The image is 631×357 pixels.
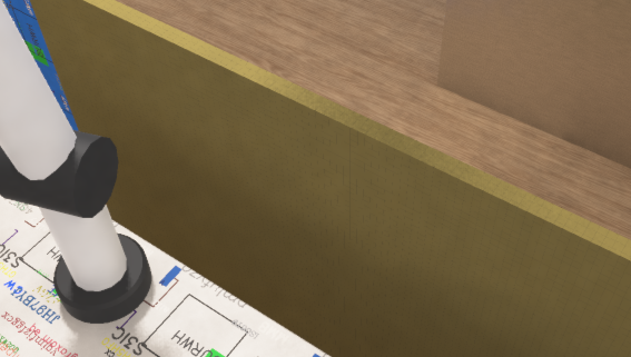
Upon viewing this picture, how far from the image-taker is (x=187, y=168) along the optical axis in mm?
1013

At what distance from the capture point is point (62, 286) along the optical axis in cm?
83.1

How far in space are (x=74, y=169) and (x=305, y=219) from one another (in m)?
0.317

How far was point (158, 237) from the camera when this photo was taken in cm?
123.8

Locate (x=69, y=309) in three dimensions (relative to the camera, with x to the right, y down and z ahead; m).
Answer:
(-0.261, 0.139, 0.831)

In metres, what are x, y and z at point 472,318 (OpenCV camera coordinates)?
(0.168, 0.150, 0.839)

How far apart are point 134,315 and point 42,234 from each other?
0.167 meters

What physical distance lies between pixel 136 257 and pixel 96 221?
4.25 inches

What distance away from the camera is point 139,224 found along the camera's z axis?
4.098 feet

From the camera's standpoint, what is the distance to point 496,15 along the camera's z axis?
72.30 inches

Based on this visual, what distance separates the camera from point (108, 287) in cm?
82.7

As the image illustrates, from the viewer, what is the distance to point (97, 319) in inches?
32.64

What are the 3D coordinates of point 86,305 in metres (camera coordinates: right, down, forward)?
(-0.239, 0.132, 0.815)

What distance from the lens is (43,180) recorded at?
681 mm

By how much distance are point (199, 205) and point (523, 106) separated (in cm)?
116.4

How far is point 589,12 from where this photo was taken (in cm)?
168.4
